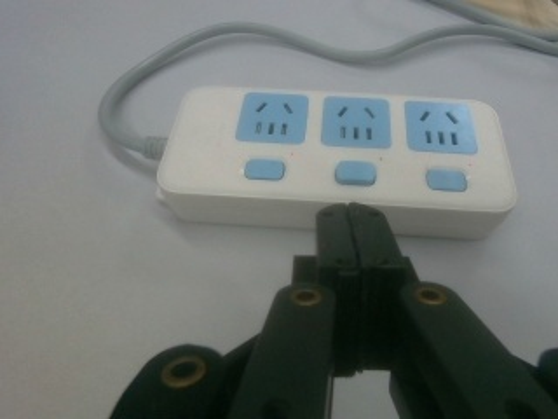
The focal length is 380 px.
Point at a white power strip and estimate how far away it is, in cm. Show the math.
Pixel: (276, 152)
Endpoints: (166, 150), (509, 172)
Size in pixels = sqrt((509 - 166)^2 + (172 - 150)^2) = 344 px
Actual size: about 16.3 cm
Depth = focal length * actual size / size in pixels = 380 * 16.3 / 344 = 18.0 cm
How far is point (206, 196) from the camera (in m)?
0.171
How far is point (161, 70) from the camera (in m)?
0.255
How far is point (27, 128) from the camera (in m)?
0.228
